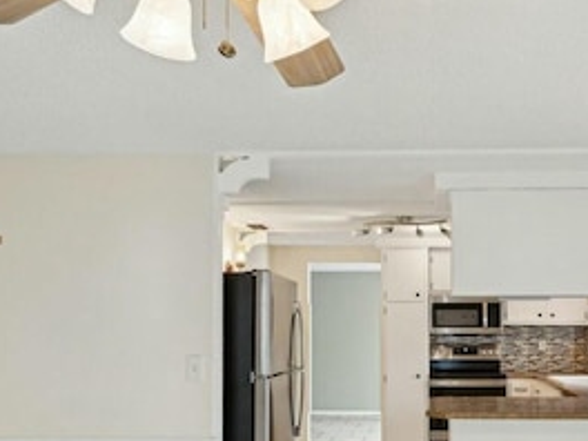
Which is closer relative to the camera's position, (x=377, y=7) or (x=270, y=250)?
(x=377, y=7)

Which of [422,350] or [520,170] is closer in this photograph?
[520,170]

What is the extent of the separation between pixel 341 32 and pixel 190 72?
677mm

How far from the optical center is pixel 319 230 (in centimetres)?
680

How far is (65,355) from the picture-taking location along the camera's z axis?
12.5 ft

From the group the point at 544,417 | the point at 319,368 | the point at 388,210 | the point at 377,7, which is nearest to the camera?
the point at 377,7

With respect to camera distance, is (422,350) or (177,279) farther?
(422,350)

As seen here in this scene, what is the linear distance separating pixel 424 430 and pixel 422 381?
47 centimetres

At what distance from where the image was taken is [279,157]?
3763mm

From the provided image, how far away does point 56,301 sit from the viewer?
3.84m

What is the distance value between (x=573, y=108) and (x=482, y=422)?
1.92 meters

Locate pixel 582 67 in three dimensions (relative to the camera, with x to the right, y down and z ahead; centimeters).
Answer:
(97, -51, 237)

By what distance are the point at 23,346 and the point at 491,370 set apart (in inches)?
171

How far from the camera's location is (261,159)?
374 centimetres

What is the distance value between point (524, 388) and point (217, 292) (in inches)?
135

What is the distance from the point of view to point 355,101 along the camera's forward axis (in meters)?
2.88

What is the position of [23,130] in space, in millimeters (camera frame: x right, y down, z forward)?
(-1163, -372, 3521)

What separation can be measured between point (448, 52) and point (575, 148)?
138 centimetres

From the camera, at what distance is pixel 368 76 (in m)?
2.59

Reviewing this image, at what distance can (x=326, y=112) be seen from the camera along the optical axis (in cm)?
305

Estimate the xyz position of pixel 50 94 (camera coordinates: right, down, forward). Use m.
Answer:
(-0.89, -0.45, 2.99)

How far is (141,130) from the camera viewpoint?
136 inches

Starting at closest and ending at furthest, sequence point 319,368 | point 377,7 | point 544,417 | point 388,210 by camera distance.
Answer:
point 377,7
point 544,417
point 388,210
point 319,368
